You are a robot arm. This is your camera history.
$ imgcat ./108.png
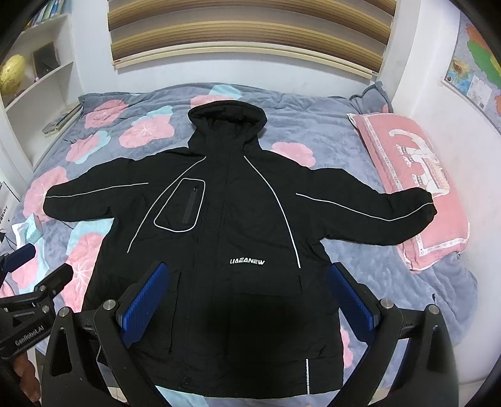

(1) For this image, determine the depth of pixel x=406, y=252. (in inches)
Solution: It's roughly 17.0 inches from the lens.
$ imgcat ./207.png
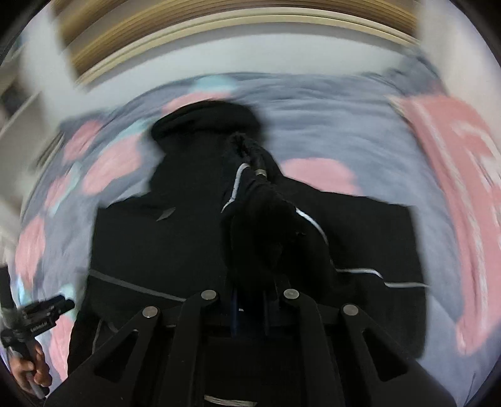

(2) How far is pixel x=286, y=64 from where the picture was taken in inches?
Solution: Around 21.6 inches.
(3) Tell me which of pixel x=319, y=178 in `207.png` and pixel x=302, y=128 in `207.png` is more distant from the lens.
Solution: It would be pixel x=302, y=128 in `207.png`.
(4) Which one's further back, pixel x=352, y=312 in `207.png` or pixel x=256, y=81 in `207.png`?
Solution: Pixel x=256, y=81 in `207.png` lies farther out.
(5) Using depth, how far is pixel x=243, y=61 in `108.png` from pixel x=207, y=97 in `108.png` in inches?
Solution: Approximately 10.2 inches.
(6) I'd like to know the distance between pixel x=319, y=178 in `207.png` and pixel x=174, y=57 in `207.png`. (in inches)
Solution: Approximately 26.9 inches.
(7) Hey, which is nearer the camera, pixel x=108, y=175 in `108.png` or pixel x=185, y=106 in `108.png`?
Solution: Pixel x=108, y=175 in `108.png`, it seems.
